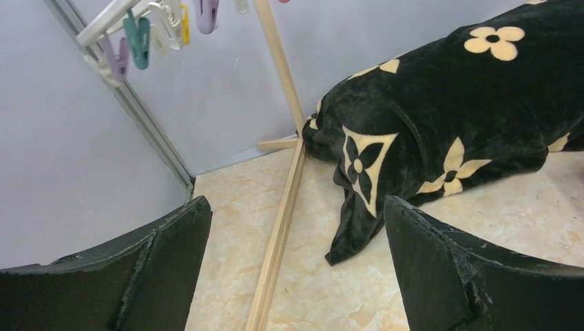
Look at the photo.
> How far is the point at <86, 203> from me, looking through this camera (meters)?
0.469
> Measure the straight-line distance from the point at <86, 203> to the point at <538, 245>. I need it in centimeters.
71.6
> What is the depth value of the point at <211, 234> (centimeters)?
65.0
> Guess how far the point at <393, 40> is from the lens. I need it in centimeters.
69.5
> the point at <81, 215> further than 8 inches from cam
Yes.
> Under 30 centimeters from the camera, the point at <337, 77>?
No.
